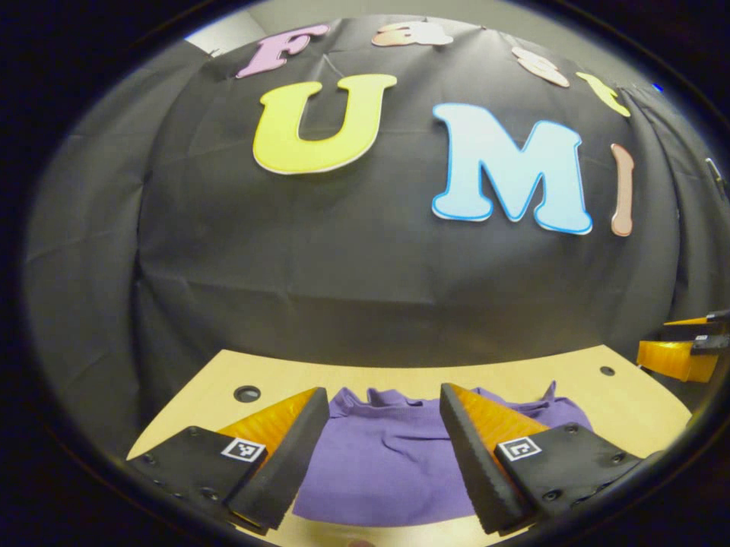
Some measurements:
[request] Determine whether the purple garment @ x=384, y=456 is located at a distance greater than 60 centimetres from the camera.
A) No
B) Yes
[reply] A
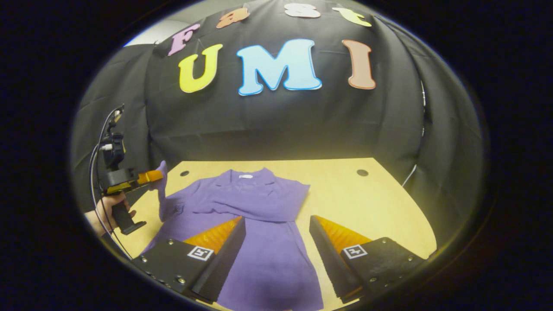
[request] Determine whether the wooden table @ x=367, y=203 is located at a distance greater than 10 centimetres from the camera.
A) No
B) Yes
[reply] B
